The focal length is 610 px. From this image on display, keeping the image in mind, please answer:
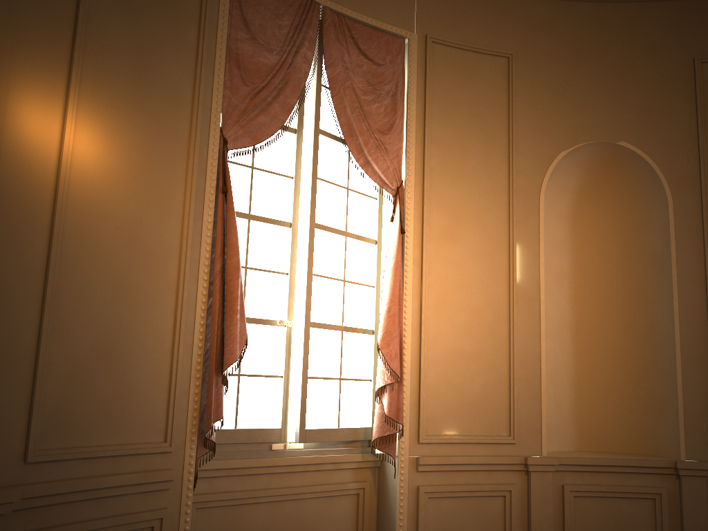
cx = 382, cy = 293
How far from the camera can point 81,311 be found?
2658 millimetres

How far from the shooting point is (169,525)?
116 inches

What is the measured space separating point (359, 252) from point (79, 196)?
6.08 feet

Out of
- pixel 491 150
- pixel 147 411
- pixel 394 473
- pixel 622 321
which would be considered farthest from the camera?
pixel 622 321

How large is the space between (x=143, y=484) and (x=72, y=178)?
1.41 meters

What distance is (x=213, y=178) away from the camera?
3.27 meters

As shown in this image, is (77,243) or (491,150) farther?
(491,150)

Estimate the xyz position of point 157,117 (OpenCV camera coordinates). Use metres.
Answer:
(-1.12, -0.88, 3.05)

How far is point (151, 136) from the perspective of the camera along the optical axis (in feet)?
9.89

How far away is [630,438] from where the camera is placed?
4516 mm

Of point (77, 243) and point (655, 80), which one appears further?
point (655, 80)

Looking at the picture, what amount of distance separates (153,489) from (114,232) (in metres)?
1.21

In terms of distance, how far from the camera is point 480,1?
453 cm

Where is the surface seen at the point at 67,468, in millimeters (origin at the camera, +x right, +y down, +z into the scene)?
(-1316, 730, 2562)

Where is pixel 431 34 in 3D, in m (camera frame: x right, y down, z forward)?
(0.34, -1.83, 4.32)

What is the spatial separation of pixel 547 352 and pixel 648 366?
0.73 metres

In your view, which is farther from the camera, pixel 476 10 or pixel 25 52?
pixel 476 10

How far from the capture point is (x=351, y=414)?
392 cm

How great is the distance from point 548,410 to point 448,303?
116 centimetres

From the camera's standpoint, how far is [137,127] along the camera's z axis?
2.95 m

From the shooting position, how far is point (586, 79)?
4573 mm

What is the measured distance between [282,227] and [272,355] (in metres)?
0.79

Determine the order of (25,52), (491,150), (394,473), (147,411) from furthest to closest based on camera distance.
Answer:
(491,150) → (394,473) → (147,411) → (25,52)
